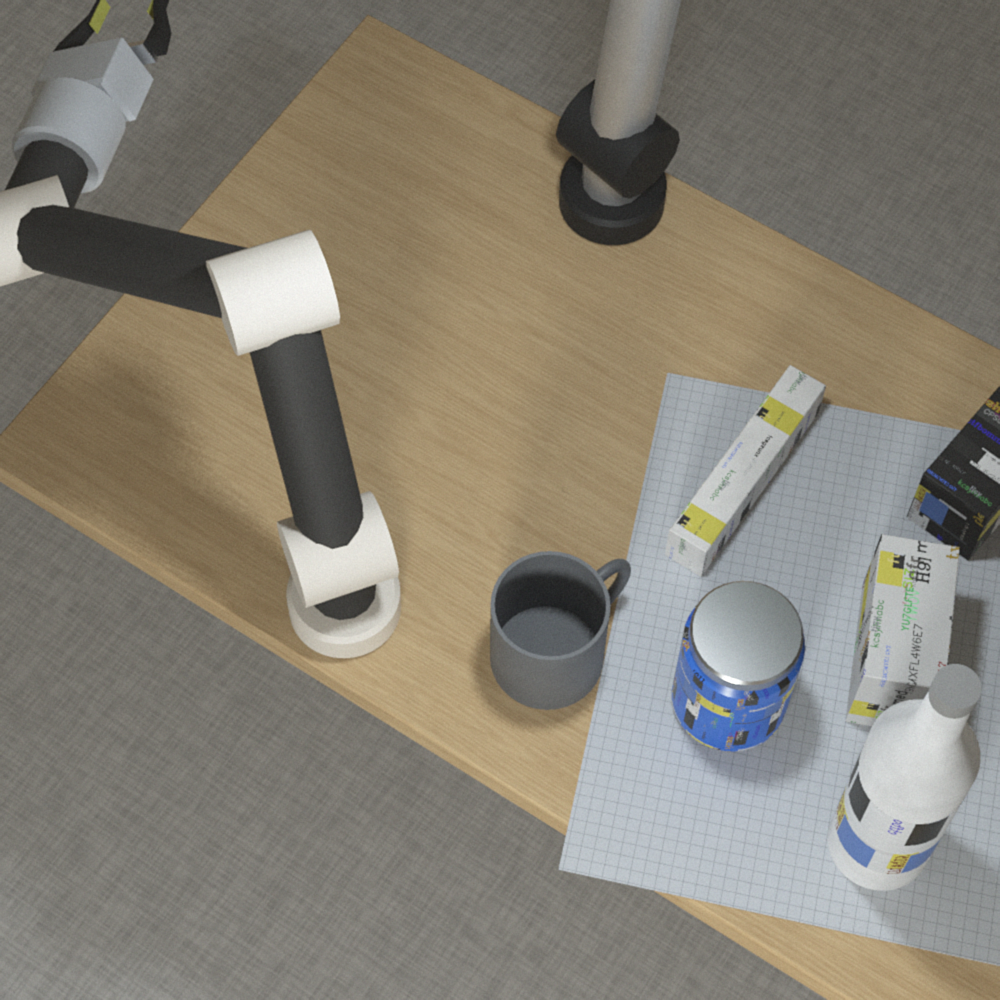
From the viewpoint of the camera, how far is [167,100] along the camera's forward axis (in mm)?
2757

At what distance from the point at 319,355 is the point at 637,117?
40.2 centimetres

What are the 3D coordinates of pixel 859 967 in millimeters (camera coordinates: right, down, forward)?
(261, 339, 1579)

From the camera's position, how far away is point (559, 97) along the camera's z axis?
276.4 cm

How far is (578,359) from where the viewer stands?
1.813 m

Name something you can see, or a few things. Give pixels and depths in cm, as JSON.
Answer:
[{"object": "box", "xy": [744, 471], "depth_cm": 171.3}, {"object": "jar", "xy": [737, 665], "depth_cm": 154.5}]

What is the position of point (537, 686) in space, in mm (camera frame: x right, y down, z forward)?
(28, 140, 1630)

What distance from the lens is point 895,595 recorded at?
5.296 ft

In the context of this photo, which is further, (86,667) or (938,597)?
(86,667)

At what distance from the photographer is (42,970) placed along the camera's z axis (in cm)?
224.4

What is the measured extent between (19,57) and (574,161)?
1179mm

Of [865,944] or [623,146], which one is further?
[623,146]

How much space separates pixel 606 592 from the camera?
5.277 feet

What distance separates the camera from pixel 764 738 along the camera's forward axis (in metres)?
1.642

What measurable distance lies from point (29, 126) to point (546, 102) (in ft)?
4.006

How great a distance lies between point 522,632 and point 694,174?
1.159 m

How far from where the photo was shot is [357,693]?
1676 mm

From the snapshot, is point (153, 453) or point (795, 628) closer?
point (795, 628)
